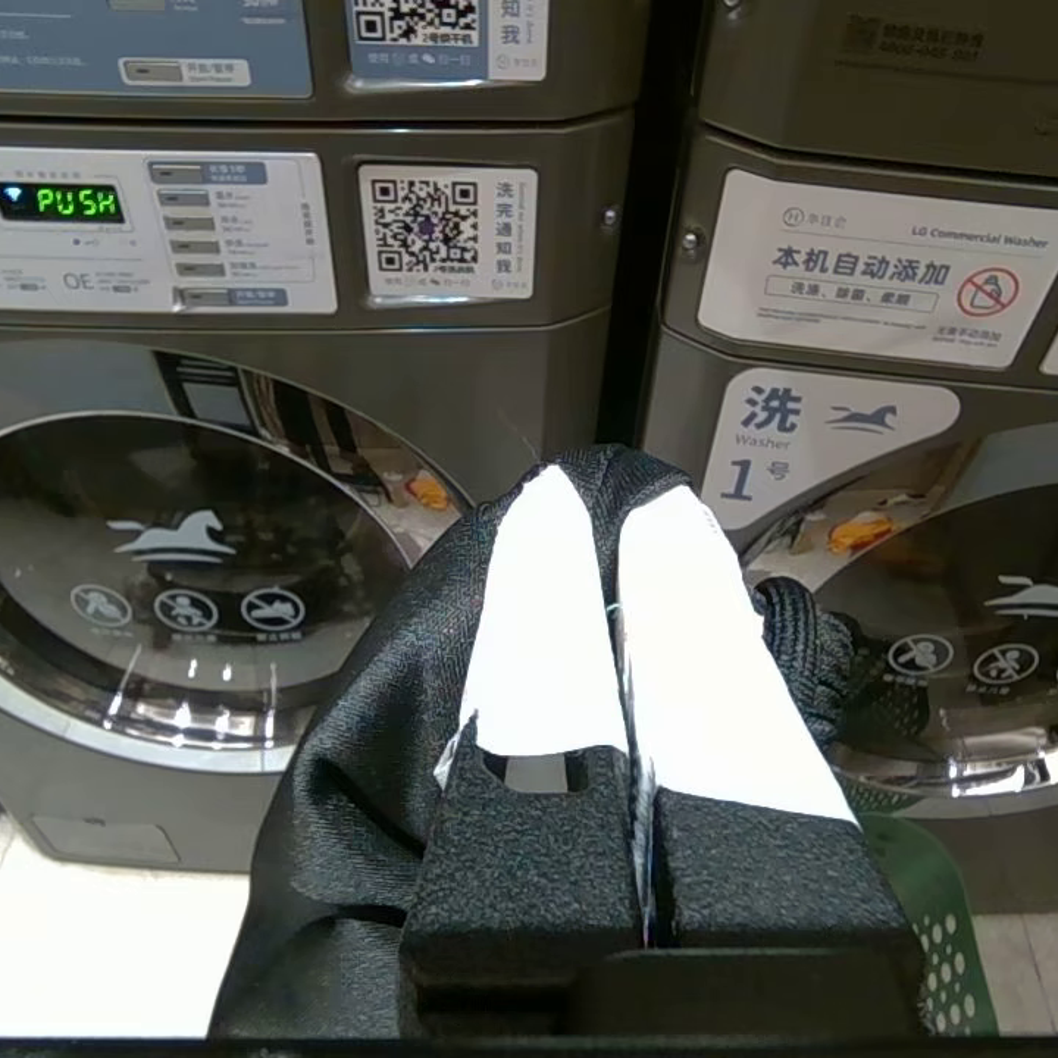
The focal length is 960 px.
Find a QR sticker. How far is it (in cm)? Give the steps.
Location: (448, 215)
Endpoints: (366, 233), (532, 233)
Size in the image = 532 - 366 = 166 px
Physical size ~ 9.7 cm
Distance from the camera = focal length * physical size / size in the image = 960 * 9.7 / 166 = 56.1 cm
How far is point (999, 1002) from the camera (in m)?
1.157
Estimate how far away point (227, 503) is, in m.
0.743
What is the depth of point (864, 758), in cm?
94.4
